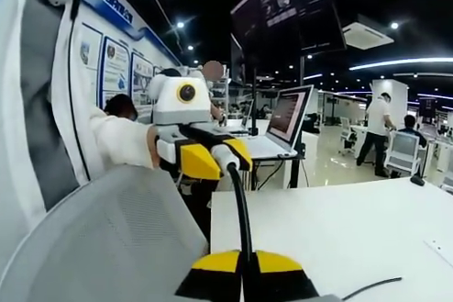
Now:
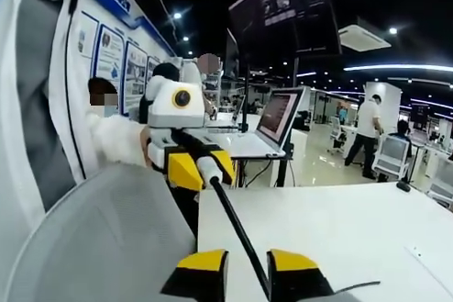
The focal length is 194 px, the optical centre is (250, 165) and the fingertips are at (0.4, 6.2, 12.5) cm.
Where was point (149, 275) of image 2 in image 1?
[159, 279]
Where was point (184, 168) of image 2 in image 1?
[199, 157]
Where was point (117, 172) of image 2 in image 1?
[123, 173]
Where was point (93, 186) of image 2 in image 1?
[98, 187]
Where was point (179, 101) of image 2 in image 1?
[184, 96]
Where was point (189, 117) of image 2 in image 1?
[196, 112]
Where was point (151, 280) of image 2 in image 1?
[162, 283]
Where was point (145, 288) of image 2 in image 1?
[155, 291]
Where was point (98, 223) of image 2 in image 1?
[103, 224]
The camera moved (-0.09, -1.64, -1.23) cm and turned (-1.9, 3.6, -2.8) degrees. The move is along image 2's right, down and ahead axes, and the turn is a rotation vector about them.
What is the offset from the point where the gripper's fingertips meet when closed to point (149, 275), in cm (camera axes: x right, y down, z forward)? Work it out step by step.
In image 1: (159, 279)
Lens distortion: too large to triangulate
Estimated depth ≈ 23.4 cm
Right of the camera ≈ -15.7 cm
Down from the camera ≈ 17.1 cm
From the fingertips = (right, down, depth) − fingertips = (-15.7, 17.1, 23.4) − (0.4, 6.2, 12.5) = (-16.1, 10.9, 10.9) cm
Between the fingers? no
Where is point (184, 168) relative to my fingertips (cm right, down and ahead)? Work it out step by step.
In image 1: (199, 157)
Lens distortion: small
Corrected for the turn = (199, 157) rotated by (1.9, -3.6, 2.8) degrees = (186, 147)
Shift in y = 147 − 168 = -21 px
Pixels from centre = 147 − 165 = -18 px
Depth = (focal length × move down − pixels from centre × move ahead) ÷ shift = (194 × (-1.64) − (-18) × (-1.23)) ÷ (-21) = (-318.16 − 22.14) ÷ (-21) = -340.3 ÷ (-21) = 16.2 cm
Right of the camera ≈ -5.7 cm
Down from the camera ≈ 0.3 cm
From the fingertips = (right, down, depth) − fingertips = (-5.7, 0.3, 16.2) − (0.4, 6.2, 12.5) = (-6.1, -5.9, 3.7) cm
Between the fingers? no
